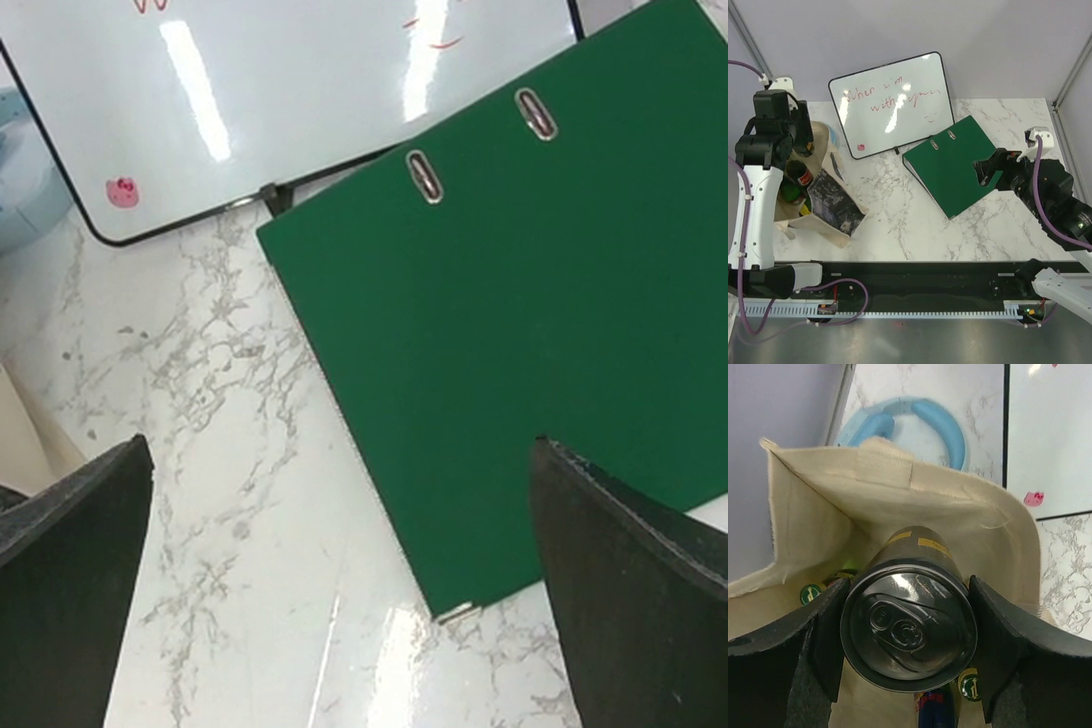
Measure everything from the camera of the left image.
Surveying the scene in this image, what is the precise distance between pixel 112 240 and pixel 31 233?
4.67 inches

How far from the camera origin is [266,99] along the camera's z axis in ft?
1.848

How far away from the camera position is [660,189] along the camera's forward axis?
0.450m

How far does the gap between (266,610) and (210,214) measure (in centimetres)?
31.4

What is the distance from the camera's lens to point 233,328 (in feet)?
1.918

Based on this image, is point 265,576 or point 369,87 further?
point 369,87

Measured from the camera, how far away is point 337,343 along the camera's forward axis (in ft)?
1.597

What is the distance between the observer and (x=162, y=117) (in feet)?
1.914

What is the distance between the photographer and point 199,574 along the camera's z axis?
514 millimetres

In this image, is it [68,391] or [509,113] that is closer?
[509,113]

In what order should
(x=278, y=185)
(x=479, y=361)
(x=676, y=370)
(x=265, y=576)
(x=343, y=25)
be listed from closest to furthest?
(x=676, y=370), (x=479, y=361), (x=265, y=576), (x=343, y=25), (x=278, y=185)

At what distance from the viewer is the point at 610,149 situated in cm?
46.1

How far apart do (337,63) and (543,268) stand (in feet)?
0.731

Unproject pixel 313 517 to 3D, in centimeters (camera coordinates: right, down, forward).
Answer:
(-3.4, 10.1, 50.0)

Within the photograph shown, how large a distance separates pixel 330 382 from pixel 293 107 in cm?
22.2

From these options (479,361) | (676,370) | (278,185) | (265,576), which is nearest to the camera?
(676,370)

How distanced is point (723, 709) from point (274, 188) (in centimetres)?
54.7

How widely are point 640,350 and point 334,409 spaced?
204 mm

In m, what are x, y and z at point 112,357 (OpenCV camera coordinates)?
(-0.209, -0.006, 0.620)

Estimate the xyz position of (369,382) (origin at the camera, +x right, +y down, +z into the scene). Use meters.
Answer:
(0.003, 0.012, 0.477)

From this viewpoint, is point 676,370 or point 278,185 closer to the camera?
point 676,370

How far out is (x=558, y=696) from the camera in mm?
408

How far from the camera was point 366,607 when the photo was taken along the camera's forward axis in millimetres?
464
